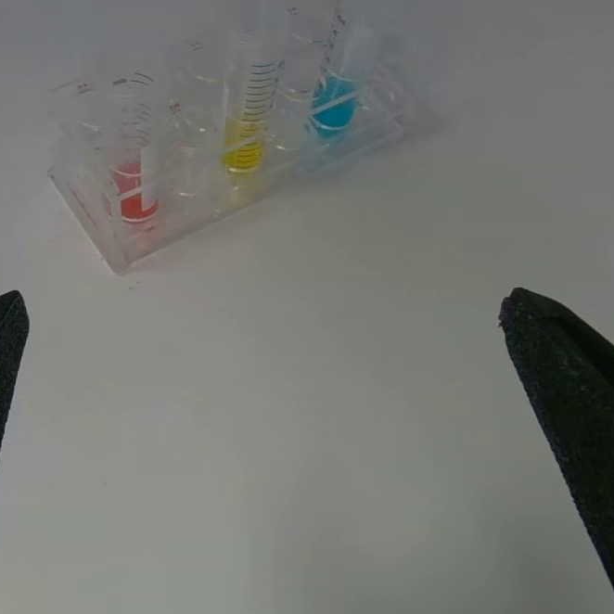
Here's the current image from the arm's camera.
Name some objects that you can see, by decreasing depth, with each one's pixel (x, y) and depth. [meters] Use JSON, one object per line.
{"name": "clear test tube rack", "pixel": [186, 187], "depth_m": 0.389}
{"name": "clear plastic test tube", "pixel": [356, 33], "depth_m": 0.340}
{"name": "clear plastic test tube", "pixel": [258, 48], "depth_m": 0.303}

